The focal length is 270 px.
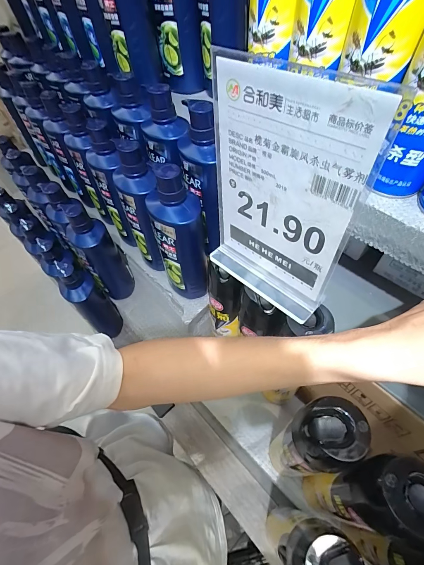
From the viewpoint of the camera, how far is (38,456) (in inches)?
9.81

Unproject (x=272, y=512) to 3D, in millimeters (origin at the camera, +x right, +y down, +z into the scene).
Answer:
(101, 384, 459)

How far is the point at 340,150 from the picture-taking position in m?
0.189

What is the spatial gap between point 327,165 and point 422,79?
13.0 cm

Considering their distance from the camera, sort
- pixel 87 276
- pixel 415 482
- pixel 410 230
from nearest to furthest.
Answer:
pixel 415 482 → pixel 410 230 → pixel 87 276

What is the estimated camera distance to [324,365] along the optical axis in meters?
0.215

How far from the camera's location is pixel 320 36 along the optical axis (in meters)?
0.271

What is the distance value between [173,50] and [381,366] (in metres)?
0.526

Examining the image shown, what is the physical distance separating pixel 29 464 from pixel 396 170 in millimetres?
454

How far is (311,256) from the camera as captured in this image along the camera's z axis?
0.884 ft

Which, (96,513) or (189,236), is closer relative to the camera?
(96,513)

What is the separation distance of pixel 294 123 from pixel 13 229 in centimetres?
70.1

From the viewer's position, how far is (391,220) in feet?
1.001

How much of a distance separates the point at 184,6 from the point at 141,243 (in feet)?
1.138

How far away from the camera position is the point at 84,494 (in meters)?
0.284

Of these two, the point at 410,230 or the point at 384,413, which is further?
the point at 384,413

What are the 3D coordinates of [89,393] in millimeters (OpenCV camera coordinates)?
(-112, 102, 252)

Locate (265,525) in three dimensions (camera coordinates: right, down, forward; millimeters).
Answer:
(88, 401, 452)

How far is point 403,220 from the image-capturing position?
296 mm

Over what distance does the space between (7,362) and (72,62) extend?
1.836 ft

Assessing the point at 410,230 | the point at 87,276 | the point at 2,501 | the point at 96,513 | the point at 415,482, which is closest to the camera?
the point at 2,501

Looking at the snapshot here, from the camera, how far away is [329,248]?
248 mm

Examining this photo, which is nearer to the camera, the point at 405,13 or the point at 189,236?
the point at 405,13
